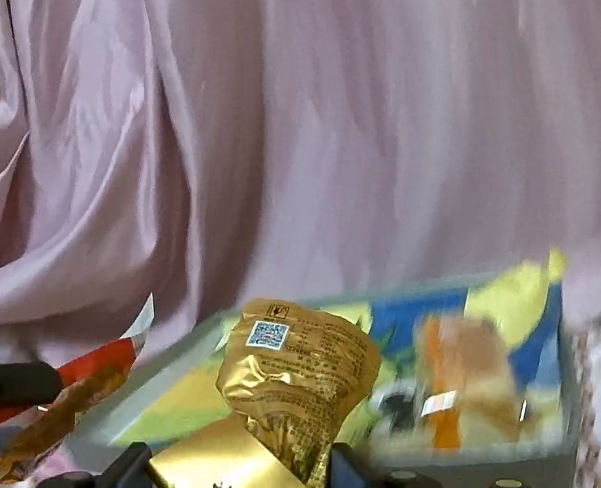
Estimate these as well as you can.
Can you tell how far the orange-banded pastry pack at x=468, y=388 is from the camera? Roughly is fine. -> 0.22 m
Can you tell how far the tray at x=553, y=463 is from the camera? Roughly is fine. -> 0.17 m
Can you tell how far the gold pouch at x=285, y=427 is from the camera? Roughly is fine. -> 0.14 m
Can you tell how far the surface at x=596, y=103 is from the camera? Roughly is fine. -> 0.45 m
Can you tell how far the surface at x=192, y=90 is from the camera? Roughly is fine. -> 0.50 m
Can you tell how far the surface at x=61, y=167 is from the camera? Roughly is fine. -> 0.58 m
